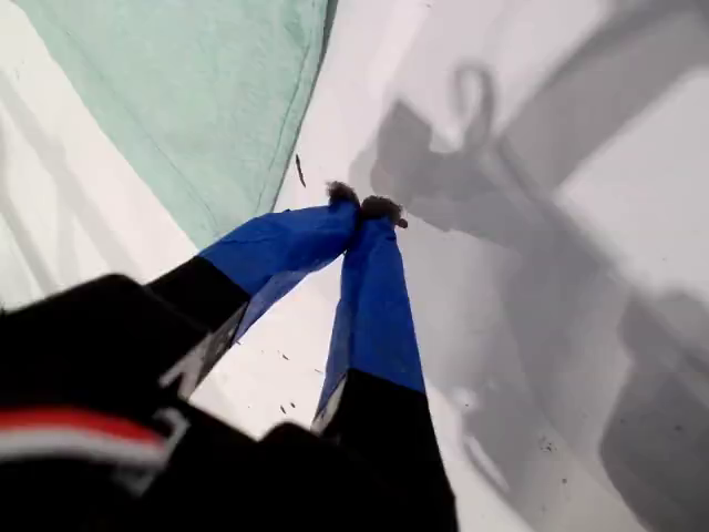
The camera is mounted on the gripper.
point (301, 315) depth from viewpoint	24.9 cm
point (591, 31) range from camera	13.9 cm
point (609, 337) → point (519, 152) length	5.9 cm
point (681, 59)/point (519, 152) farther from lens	point (519, 152)
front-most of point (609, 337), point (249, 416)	point (609, 337)
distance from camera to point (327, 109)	20.6 cm
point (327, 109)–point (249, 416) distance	17.9 cm
